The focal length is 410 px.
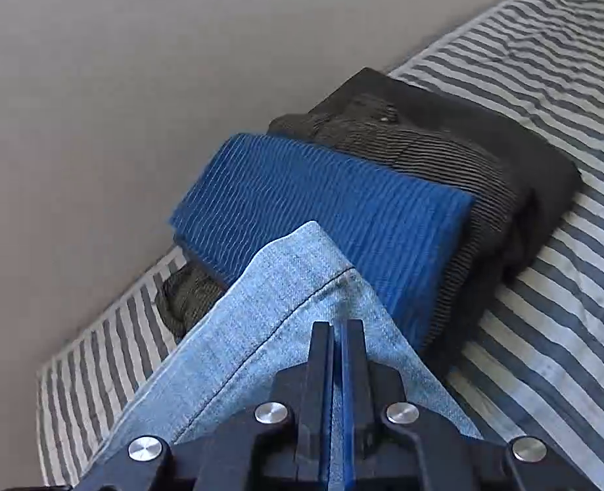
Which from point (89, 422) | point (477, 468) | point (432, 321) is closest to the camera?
point (477, 468)

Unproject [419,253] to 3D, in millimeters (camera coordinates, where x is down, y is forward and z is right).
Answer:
(5, 211, 63)

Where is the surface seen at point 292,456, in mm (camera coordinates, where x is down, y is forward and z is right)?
(41, 71, -2)

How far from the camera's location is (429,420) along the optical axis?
0.240 ft

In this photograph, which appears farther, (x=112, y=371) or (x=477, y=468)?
(x=112, y=371)

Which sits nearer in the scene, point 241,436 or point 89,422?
point 241,436

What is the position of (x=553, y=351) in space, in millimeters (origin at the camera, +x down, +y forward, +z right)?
(71, 220, 160)

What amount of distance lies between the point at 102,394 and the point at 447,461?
400mm

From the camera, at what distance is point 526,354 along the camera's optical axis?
228 millimetres

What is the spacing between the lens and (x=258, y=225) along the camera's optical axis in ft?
0.922

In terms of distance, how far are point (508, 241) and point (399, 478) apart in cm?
22.8

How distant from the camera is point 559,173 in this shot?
26.6cm

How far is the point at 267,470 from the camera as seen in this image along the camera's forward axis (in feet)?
0.223

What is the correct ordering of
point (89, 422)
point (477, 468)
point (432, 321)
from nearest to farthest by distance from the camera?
1. point (477, 468)
2. point (432, 321)
3. point (89, 422)

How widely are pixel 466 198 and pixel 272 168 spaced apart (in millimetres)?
146

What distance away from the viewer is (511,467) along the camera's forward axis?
57 millimetres

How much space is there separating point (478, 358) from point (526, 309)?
4.7 cm

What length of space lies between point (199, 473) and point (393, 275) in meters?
0.166

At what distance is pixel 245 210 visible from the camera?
0.964 feet

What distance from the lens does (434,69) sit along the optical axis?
43.1cm

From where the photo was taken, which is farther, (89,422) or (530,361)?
(89,422)

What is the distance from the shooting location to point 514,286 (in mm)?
257
